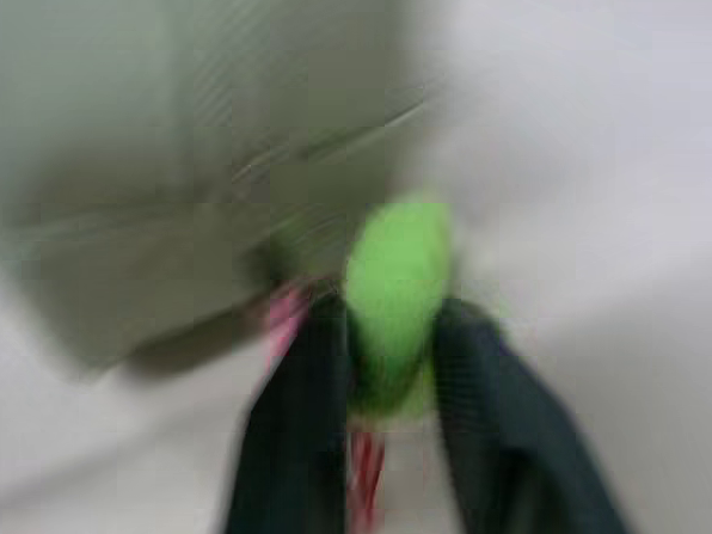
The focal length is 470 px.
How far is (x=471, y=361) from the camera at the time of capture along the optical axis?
0.236 ft

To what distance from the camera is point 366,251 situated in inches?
3.45

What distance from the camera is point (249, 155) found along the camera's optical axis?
0.317 ft

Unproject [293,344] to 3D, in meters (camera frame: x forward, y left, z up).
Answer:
(0.073, 0.010, -0.012)

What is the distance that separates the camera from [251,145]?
9.5 centimetres

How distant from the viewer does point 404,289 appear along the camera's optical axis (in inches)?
3.26

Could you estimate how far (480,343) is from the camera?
2.90 inches

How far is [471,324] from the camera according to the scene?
0.257 feet

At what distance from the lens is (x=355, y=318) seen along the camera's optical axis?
8.5 centimetres

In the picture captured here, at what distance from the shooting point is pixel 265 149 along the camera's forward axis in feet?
0.321
